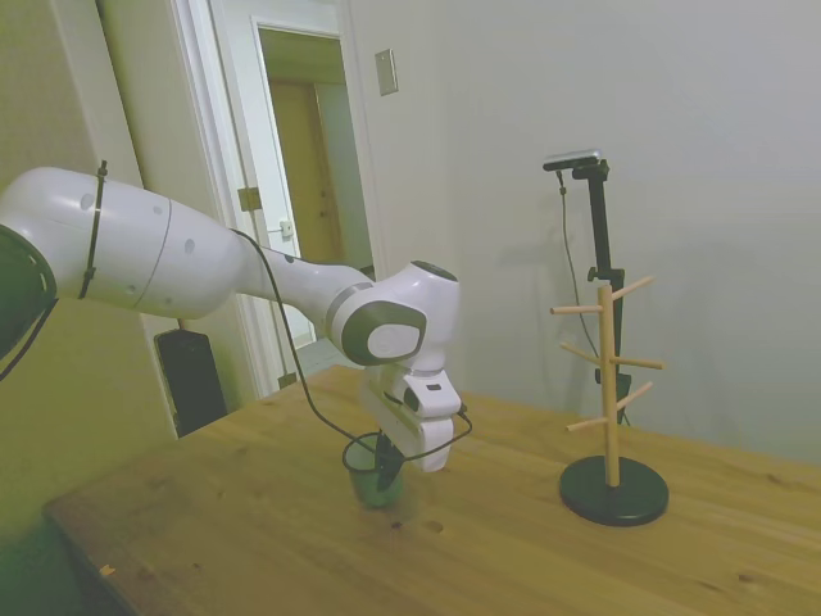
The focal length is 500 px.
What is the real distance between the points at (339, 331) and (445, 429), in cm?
19.1
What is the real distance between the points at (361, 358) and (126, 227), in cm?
28.2
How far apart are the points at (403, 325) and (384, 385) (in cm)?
12.5
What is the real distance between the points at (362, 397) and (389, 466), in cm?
11.5
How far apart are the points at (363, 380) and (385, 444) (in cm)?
10.4
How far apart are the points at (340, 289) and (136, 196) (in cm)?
25.5
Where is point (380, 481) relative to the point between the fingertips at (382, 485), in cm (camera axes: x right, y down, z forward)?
-0.3, -1.1, -1.4
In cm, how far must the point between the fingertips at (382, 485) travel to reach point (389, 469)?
4.9
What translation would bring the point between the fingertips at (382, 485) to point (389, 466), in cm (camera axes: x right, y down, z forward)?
1.1, -4.0, -3.4
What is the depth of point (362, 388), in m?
0.788
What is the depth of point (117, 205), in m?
0.415
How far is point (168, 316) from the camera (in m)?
0.472
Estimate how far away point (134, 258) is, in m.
0.419
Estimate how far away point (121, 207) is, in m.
0.416
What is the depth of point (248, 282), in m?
0.594
